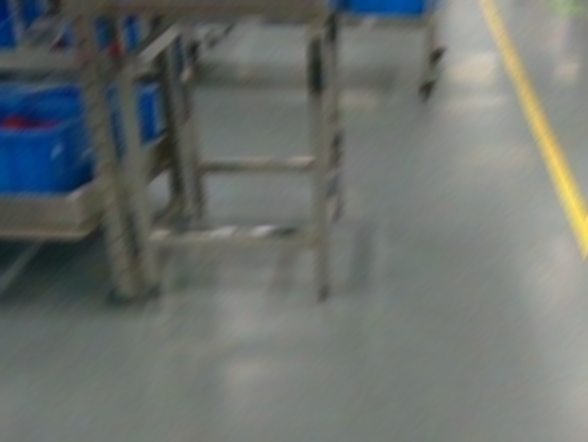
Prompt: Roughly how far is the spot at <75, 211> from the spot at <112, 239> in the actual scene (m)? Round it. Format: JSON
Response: {"answer_m": 0.2}

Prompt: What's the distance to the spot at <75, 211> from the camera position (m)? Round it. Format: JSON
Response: {"answer_m": 2.0}

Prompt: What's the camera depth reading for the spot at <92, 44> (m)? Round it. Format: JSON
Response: {"answer_m": 2.0}

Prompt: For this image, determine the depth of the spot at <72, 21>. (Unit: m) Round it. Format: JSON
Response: {"answer_m": 1.9}

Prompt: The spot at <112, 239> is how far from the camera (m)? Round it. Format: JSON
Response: {"answer_m": 2.2}

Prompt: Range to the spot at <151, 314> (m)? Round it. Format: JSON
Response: {"answer_m": 2.2}

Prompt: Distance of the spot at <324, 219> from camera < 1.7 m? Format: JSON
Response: {"answer": false}

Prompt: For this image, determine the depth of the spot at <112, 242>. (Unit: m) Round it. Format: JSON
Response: {"answer_m": 2.2}

